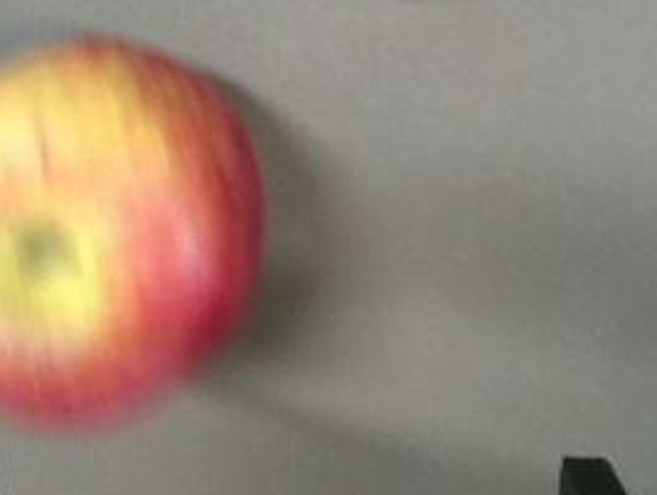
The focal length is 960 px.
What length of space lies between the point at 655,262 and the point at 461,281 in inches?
1.78

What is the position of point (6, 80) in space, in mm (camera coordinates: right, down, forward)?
(-59, -31, 172)

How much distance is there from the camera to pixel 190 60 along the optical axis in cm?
22.2

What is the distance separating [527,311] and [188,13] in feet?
0.349

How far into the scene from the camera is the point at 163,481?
0.814 ft

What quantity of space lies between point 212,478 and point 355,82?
106mm

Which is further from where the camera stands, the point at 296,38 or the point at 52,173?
the point at 296,38

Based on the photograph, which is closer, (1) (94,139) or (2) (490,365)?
(1) (94,139)

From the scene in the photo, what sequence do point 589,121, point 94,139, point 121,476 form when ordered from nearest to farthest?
point 94,139, point 589,121, point 121,476

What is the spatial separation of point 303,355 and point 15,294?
8.5cm

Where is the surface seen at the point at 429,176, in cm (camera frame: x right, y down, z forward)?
(2.4, -1.7, 22.3)

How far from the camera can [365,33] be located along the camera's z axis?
0.216 m

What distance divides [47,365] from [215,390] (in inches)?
2.83

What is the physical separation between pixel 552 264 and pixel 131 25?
114 mm

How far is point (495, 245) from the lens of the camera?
0.739 feet

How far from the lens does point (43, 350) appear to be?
172mm

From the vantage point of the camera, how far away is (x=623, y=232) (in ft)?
0.727

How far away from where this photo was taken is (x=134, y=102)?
168 mm

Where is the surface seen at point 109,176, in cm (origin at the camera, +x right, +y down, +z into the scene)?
(-3.8, -1.3, 16.6)

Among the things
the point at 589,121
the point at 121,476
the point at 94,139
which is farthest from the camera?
the point at 121,476

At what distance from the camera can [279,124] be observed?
0.223m

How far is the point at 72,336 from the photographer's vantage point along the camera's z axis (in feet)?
0.563
